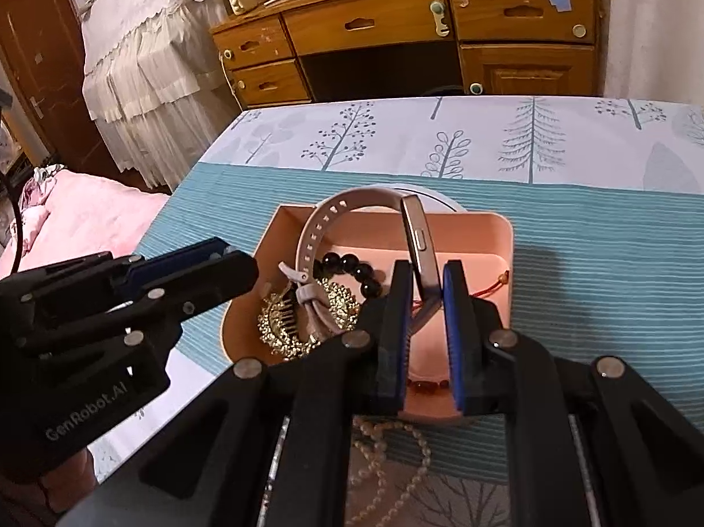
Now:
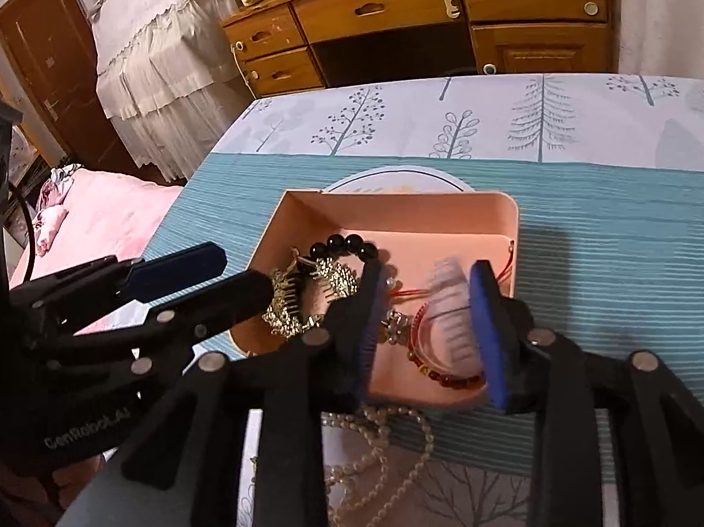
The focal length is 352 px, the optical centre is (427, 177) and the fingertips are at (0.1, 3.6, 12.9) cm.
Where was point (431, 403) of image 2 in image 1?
[428, 418]
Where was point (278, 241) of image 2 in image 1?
[272, 257]
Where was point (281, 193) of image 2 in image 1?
[274, 207]
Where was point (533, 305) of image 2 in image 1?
[526, 322]
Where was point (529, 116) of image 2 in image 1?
[519, 138]
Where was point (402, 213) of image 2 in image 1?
[396, 232]
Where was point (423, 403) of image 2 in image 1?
[420, 418]
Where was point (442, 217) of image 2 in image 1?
[436, 237]
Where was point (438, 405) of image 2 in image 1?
[434, 419]
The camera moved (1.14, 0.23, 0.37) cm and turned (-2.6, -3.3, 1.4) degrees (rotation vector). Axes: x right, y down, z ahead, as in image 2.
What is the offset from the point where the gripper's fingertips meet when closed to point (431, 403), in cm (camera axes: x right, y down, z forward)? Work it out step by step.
In image 1: (428, 418)
Lens distortion: too large to triangulate
Depth ≈ 13.8 cm
Right of the camera ≈ 0.2 cm
Down from the camera ≈ 10.4 cm
From the fingertips = (right, down, depth) - fingertips = (0.2, 10.4, 13.8) - (0.1, 3.6, 12.9) = (0.1, 6.8, 0.9) cm
If I closed now, would that point be between the fingertips? no
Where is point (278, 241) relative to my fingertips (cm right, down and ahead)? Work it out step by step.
In image 1: (272, 257)
Lens distortion: too large to triangulate
Depth ≈ 24.5 cm
Right of the camera ≈ -11.2 cm
Down from the camera ≈ 4.8 cm
From the fingertips = (right, down, depth) - fingertips = (-11.2, 4.8, 24.5) - (0.1, 3.6, 12.9) = (-11.3, 1.2, 11.6) cm
If I closed now, would that point be between the fingertips? no
